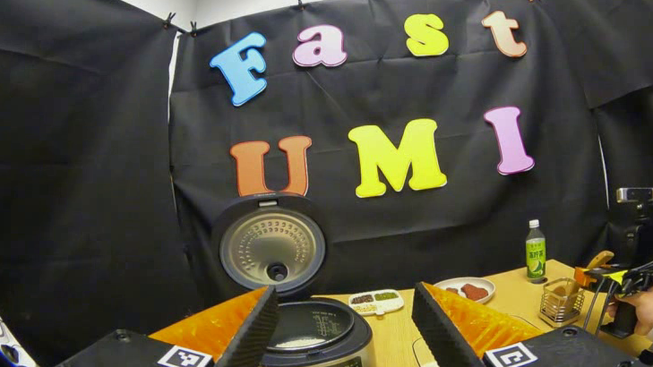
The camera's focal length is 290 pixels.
Find the distance between the spot at (273, 22) and the spot at (338, 158). (Unit: centimetres) Just the number.
Answer: 76.8
Please tell me the depth of the spot at (273, 22) as seen from the camera. (Unit: centimetres) Just the number.
Answer: 107.3
Along the viewing direction, how far away is the spot at (467, 149) (centimetres)? Just the number.
Answer: 93.8
closer to camera: the spot at (513, 306) or the spot at (471, 69)?
Answer: spot at (513, 306)
Is the spot at (401, 116) less than 200 centimeters away from where the picture was taken?
Answer: Yes.
60 centimeters: is the spot at (338, 158) farther than that from the camera?
Answer: Yes.
